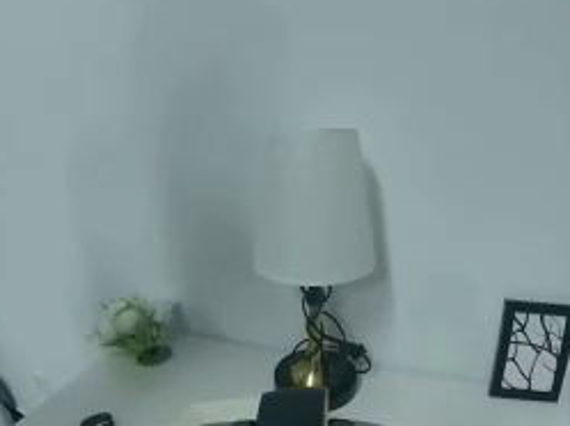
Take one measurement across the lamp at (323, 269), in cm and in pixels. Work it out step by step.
Actual size ~ 13.9 cm
Edges: (257, 269), (371, 269)
Apparent size = 371 - 257 = 114 px
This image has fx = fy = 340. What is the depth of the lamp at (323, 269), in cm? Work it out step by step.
Depth = focal length * actual size / apparent size = 340 * 13.9 / 114 = 41.5 cm
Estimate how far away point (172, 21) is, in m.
0.498
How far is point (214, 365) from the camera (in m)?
0.587
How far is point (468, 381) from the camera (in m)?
0.516
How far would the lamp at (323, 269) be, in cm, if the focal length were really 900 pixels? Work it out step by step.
Depth = focal length * actual size / apparent size = 900 * 13.9 / 114 = 109.7 cm
